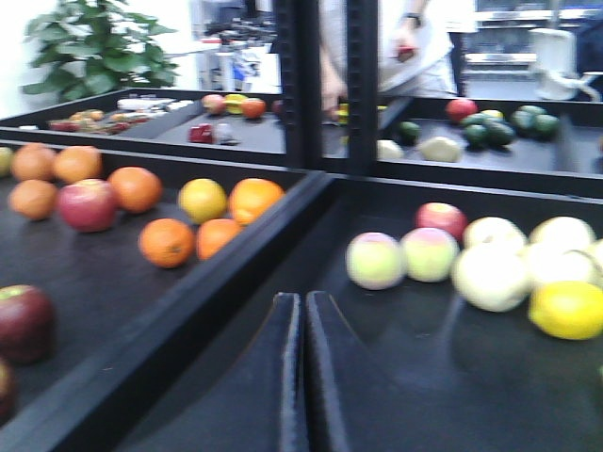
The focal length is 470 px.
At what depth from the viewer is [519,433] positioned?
424mm

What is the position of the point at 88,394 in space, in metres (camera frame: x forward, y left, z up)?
(0.390, 0.173, -0.152)

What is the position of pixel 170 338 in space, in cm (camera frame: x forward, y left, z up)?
(45.8, 12.5, -12.5)

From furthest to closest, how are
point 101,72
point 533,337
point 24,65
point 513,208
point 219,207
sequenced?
point 24,65, point 101,72, point 219,207, point 513,208, point 533,337

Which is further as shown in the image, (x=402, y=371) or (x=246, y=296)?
(x=246, y=296)

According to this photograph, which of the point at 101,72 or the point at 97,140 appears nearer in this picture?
the point at 97,140

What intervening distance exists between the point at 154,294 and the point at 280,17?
20.82 inches

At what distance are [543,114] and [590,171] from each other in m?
0.38

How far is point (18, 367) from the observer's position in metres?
0.52

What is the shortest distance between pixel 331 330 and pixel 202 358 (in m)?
0.44

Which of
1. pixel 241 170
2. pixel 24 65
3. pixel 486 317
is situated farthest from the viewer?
pixel 24 65

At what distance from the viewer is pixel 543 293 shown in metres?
0.54

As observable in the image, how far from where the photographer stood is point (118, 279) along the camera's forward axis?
0.69m

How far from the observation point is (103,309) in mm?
624

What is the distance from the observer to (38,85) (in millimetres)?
2782

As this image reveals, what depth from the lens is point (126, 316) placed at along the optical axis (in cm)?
60.7

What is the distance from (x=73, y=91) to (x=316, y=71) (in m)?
2.33

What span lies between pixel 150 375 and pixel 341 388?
1.333 ft

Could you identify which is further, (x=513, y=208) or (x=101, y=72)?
(x=101, y=72)

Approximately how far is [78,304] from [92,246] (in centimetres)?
18.3

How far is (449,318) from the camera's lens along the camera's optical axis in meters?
0.58

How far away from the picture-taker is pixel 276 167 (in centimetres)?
95.6

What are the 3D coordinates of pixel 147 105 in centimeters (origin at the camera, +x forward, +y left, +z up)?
(177.1, 56.9, 39.4)
